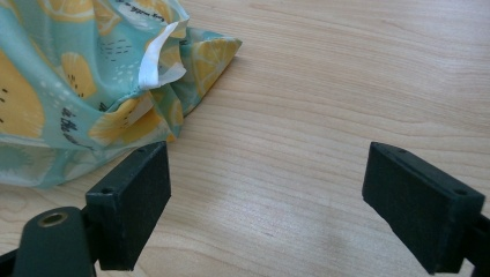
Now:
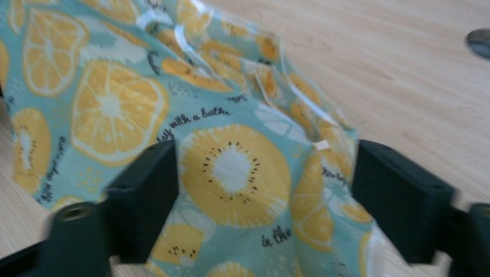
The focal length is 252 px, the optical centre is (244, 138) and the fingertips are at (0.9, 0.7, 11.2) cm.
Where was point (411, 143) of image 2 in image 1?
[258, 10]
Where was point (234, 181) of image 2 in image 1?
out of view
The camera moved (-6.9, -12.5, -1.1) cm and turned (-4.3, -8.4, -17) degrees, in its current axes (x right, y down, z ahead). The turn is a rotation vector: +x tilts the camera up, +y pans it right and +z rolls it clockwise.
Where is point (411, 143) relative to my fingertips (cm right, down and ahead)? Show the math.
Same point in image 1: (258, 10)
Lens distortion: small
With the camera's turn undone = (258, 10) rotated by (4.3, 8.4, 17) degrees = (339, -3)
Disparity in y = -3 - 143 = -146 px
Pixels from centre = -3 - 138 = -141 px
Depth = (focal length · move down - pixels from centre · move ahead) / disparity = (252 · (-12.5) - (-141) · (-1.1)) / (-146) = (-3150 - 155.1) / (-146) = -3305.1 / (-146) = 22.6 cm
Right of the camera ≈ 15.2 cm
Down from the camera ≈ 0.5 cm
Offset = (right, down, depth) - fingertips = (15.2, 0.5, 22.6) - (0.9, 0.7, 11.2) = (14.3, -0.2, 11.4) cm
Between the fingers? no
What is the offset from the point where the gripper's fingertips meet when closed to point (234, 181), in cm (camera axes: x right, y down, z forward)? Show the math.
Same point in image 1: out of view, so can't triangulate
Depth ≈ 11.6 cm
Right of the camera = (x - centre x) · depth / focal length = (234 - 244) · 11.6 / 252 = -0.5 cm
Down from the camera = (y - centre y) · depth / focal length = (181 - 138) · 11.6 / 252 = 2.0 cm
Offset = (right, down, depth) - fingertips = (-0.5, 2.0, 11.6) - (0.9, 0.7, 11.2) = (-1.4, 1.3, 0.4) cm
Between the fingers? maybe
